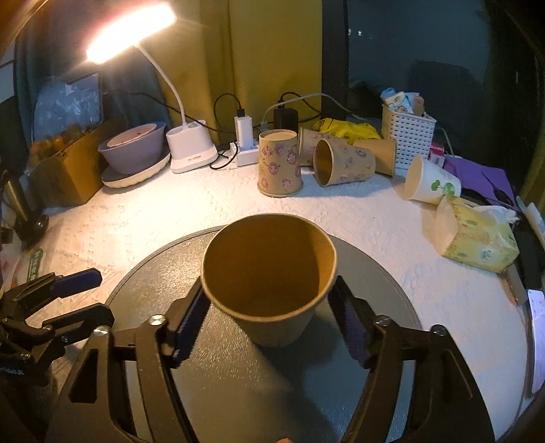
distance camera the spot at pixel (x=115, y=335)
Give it in inches. Answer in a sentence. -> The depth is 2.5 inches.
If I'm looking through this camera, how far away is the spot at pixel (x=160, y=201)? Give it in inches. Tell me briefly. -> Looks like 12.2 inches.
Tell me the distance from the camera to the spot at pixel (x=134, y=77). Give it in inches. Answer in a sentence. -> Its depth is about 12.6 inches.
Any idea how far the spot at pixel (x=407, y=193) is from the spot at pixel (x=191, y=154)? Give it in inches. Tell me briefly. -> About 16.4 inches, straight-line.
How far is the spot at pixel (x=345, y=121) from where the picture was taken? Give it in inches. Tell me briefly. -> Somewhere near 16.4 inches.
Determine the distance from the spot at pixel (x=115, y=335) to the spot at pixel (x=134, y=77). Give it in inches. Answer in a sentence. -> My estimate is 20.5 inches.
What's the camera's distance to the spot at pixel (x=380, y=166)? Give it in inches. Answer in a sentence. -> It's about 12.3 inches away.
So how far away from us is the spot at pixel (x=407, y=193) in this picture? Give it in inches. Tell me briefly. -> About 10.9 inches.
